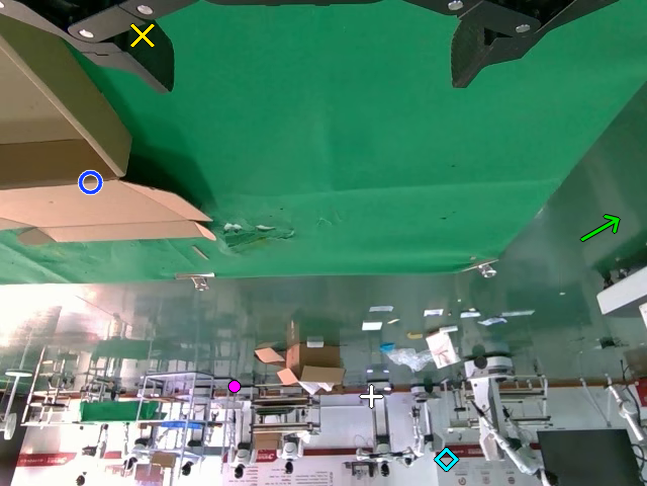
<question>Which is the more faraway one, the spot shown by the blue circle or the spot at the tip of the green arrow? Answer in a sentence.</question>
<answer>I'd go with the spot at the tip of the green arrow.</answer>
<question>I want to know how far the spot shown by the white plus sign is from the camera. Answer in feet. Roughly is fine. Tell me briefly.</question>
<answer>Around 18 feet.</answer>
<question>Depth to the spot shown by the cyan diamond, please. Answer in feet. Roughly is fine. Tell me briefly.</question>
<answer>17 feet.</answer>
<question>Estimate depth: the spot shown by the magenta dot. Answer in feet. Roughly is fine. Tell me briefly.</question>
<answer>18 feet.</answer>
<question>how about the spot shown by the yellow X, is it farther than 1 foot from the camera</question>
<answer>no</answer>
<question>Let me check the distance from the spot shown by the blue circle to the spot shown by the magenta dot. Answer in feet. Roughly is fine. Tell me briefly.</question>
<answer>About 18 feet apart.</answer>
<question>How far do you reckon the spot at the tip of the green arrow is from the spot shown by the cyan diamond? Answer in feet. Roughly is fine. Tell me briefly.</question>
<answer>Around 14 feet.</answer>
